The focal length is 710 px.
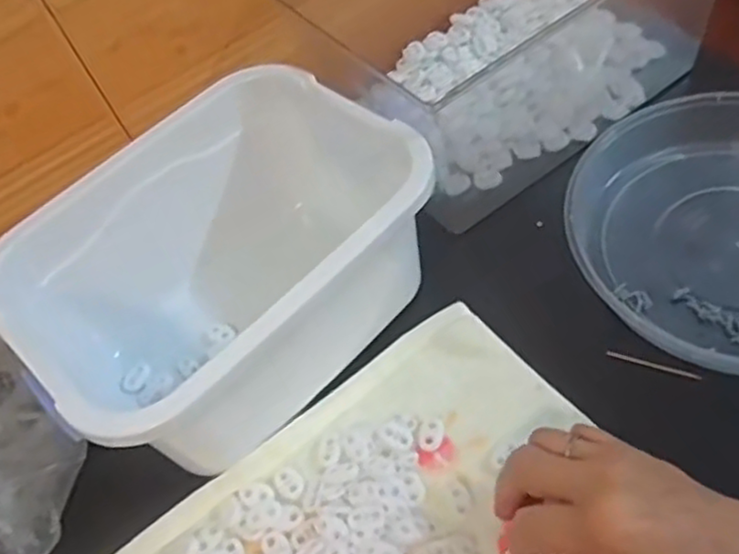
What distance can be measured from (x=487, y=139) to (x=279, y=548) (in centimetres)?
34.6

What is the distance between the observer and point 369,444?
437 millimetres

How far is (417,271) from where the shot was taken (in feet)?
1.633

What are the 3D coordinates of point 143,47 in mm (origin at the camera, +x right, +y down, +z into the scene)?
(-164, -167, 523)

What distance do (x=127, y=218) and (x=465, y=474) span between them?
28.5 cm

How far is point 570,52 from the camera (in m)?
0.603

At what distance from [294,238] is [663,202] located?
28.6cm

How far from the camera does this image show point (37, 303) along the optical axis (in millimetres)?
450

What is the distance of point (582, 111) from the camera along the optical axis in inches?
22.61

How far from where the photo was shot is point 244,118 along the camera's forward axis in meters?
0.527

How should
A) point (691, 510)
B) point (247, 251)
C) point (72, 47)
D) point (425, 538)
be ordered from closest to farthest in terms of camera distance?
point (691, 510) → point (425, 538) → point (72, 47) → point (247, 251)

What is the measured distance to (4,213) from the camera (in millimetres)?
532

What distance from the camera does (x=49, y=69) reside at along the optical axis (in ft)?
1.608

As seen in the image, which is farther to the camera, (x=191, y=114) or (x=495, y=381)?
(x=191, y=114)

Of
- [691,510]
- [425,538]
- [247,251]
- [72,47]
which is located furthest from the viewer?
[247,251]

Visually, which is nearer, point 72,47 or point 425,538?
point 425,538

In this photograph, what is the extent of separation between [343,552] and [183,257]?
9.79 inches

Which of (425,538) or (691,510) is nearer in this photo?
(691,510)

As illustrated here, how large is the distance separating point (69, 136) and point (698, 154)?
1.546 feet

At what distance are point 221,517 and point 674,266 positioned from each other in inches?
13.48

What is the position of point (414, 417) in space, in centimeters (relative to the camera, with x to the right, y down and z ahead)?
(2.9, 8.9, 44.8)

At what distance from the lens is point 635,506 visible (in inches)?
12.35

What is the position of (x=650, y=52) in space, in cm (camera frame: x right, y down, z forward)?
(24.9, -19.9, 61.1)
